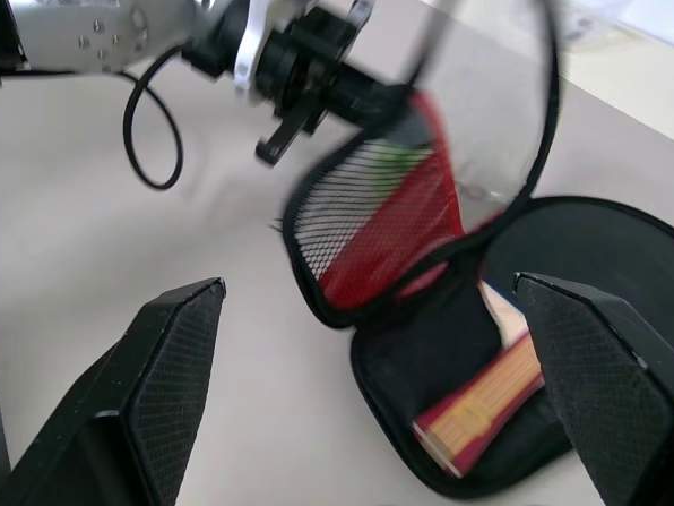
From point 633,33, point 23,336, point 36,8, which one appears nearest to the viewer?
point 36,8

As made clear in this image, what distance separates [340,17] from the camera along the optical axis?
0.253m

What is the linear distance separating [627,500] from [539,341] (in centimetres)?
3.4

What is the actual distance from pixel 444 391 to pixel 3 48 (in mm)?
292

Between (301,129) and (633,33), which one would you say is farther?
(633,33)

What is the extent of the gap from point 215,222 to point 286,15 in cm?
15.9

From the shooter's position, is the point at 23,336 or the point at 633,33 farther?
the point at 633,33

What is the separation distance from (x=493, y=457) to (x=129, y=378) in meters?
0.231

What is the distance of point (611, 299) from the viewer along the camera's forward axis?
81 mm

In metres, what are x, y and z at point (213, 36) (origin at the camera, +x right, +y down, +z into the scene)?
(-0.071, -0.125, 0.254)

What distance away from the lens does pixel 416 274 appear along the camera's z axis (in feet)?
0.948

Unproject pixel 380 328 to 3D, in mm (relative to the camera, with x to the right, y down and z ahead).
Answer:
(27, 47, 281)

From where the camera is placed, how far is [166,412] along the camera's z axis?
70 millimetres

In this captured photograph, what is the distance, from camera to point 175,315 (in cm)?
7.6

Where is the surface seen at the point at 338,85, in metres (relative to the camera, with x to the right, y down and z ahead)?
(0.001, -0.096, 0.257)

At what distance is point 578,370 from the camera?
82 mm

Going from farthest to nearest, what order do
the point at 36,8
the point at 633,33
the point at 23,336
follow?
the point at 633,33 → the point at 23,336 → the point at 36,8

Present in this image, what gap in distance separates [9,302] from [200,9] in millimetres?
227

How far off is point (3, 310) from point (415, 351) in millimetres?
270

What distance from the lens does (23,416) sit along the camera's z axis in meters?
0.247

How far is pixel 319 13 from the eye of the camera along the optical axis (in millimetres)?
248

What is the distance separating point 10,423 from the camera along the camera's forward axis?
244 mm
